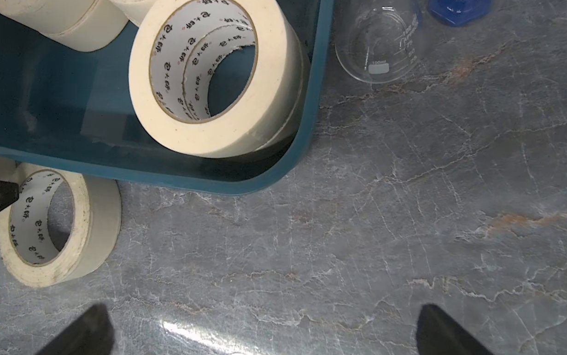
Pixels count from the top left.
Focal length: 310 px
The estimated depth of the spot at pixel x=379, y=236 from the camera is 23.4 centimeters.
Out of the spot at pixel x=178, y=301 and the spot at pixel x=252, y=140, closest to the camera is the spot at pixel x=252, y=140.
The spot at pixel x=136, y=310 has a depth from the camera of 28.2 centimeters.
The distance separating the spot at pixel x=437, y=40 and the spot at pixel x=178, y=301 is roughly 28.3 centimeters.
